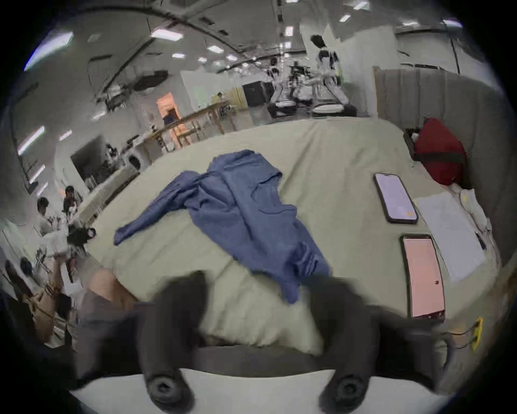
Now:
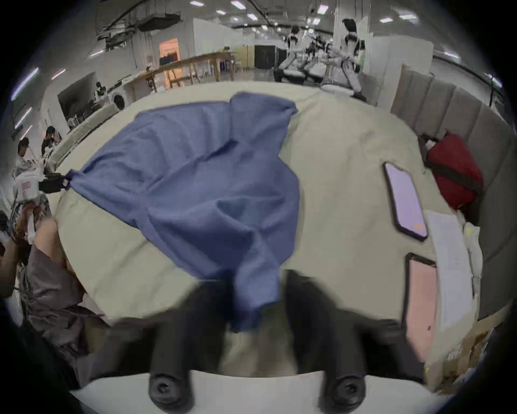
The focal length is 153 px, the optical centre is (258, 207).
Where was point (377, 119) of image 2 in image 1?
[366, 135]
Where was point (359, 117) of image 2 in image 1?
[351, 141]
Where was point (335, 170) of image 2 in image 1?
[340, 196]
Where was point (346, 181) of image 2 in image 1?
[348, 201]
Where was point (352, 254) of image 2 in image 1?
[360, 243]
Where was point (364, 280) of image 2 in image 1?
[370, 255]
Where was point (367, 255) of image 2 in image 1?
[370, 242]
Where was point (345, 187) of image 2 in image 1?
[348, 205]
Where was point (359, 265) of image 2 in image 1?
[365, 248]
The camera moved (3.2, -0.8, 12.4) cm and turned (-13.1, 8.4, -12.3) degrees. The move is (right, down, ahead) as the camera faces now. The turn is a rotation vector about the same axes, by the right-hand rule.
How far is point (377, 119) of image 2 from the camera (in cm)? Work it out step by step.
Match in image 1: (366, 135)
Lens distortion: too large to triangulate
Estimated depth ≈ 41.1 cm
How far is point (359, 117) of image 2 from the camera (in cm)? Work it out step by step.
Match in image 1: (351, 141)
Lens distortion: too large to triangulate
Estimated depth ≈ 38.8 cm
